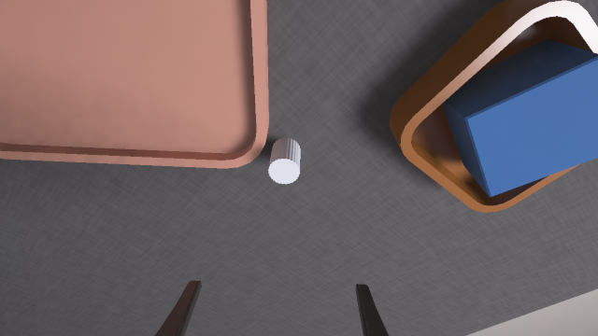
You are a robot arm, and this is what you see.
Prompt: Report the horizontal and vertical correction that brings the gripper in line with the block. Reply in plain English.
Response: The end effector points straight at the block after shifting 124 millimeters right and 62 millimeters up.

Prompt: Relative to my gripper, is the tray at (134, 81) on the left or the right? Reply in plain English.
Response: In the photo, the tray at (134, 81) is found to the left of the gripper.

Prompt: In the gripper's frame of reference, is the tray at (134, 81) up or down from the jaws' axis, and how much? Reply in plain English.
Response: In the gripper frame, the vertical correction needed to align with the tray at (134, 81) is 69 millimeters up.

